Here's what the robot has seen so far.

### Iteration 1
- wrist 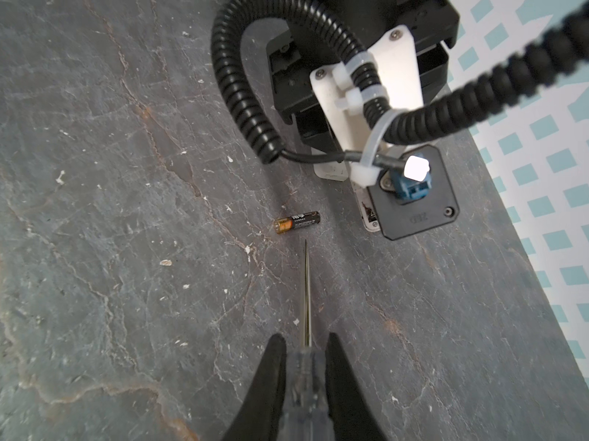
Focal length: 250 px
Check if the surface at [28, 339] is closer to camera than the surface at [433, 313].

Yes.

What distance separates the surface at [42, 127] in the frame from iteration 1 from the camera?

15.4 centimetres.


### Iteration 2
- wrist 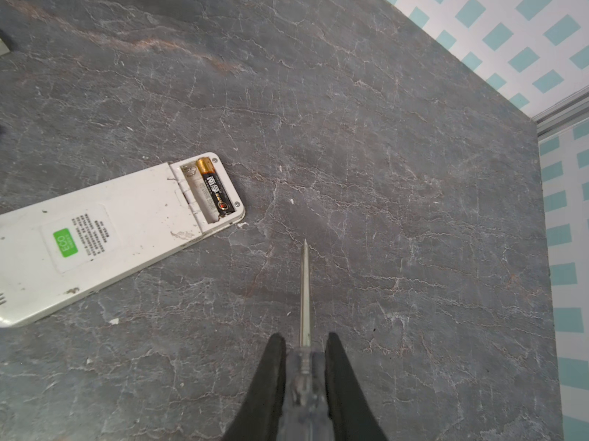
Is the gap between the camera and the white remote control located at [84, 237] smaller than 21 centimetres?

Yes.

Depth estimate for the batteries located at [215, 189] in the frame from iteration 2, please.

18.5 centimetres.

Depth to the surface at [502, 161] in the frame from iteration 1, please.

45.9 centimetres.

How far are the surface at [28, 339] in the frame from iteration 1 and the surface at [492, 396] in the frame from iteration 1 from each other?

40.4 centimetres.

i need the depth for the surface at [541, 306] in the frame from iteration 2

28.8 centimetres.

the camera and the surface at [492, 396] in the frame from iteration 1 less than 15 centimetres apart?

No.

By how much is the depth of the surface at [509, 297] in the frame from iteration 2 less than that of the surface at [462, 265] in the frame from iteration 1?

4.8 centimetres.

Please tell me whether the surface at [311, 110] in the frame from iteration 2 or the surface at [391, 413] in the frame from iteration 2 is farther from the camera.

The surface at [311, 110] in the frame from iteration 2.

